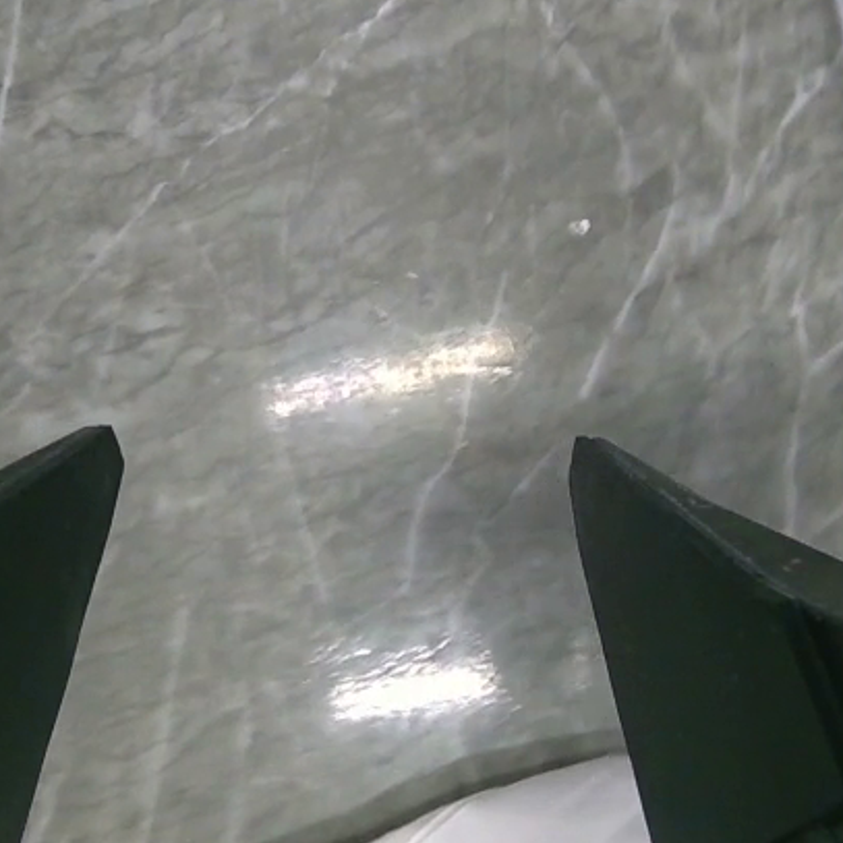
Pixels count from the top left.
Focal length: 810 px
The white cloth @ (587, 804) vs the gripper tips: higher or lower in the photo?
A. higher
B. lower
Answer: B. lower
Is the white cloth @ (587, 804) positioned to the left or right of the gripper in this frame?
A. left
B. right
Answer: B. right
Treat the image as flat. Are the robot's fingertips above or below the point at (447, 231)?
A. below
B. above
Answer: A. below
